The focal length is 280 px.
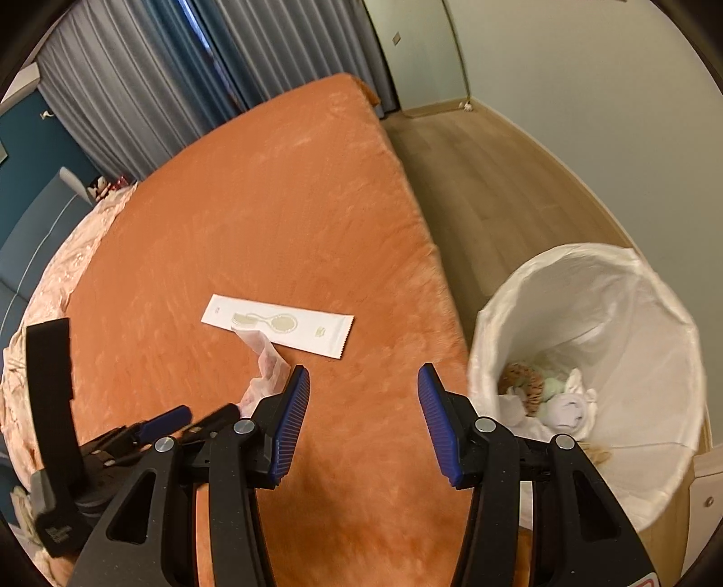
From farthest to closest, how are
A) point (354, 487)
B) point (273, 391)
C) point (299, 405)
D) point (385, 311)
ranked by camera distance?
point (385, 311) → point (273, 391) → point (354, 487) → point (299, 405)

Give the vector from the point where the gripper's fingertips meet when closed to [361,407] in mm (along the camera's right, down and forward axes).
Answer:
(-3, 48, 91)

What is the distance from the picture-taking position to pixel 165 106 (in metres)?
1.202

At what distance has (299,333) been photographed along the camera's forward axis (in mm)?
274

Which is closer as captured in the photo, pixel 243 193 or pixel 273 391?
pixel 273 391

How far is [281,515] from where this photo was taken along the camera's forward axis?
0.595 ft

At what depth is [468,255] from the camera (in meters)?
0.860

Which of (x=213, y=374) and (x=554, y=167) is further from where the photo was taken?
(x=554, y=167)

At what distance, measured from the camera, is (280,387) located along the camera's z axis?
9.53 inches

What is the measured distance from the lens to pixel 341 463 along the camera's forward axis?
19.7 centimetres

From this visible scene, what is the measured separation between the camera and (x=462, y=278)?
2.698ft

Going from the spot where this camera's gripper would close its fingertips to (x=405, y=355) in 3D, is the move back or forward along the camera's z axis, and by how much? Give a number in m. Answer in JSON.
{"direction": "forward", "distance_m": 0.107}

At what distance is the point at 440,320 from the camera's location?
0.251 metres

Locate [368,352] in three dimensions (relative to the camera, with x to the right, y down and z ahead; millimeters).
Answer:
(4, 43, 245)

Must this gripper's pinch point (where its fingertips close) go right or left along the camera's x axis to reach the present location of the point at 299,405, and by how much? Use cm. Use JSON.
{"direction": "left", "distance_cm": 2.6}

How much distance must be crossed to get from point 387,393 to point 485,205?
3.182 feet

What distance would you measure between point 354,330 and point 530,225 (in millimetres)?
901

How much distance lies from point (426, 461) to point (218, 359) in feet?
0.816

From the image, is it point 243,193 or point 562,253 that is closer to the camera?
point 562,253

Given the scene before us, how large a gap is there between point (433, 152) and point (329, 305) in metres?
1.277

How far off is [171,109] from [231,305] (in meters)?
2.003

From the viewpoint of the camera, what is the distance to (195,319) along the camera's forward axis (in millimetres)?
344

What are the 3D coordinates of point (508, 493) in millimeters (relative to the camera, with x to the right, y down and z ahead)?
(35, 47, 50)

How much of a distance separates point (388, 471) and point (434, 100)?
207.1 centimetres

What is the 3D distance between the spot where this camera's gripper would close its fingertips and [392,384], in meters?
0.102

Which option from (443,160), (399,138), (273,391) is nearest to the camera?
(273,391)

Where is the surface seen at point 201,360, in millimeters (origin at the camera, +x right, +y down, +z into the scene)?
(-200, 69, 302)
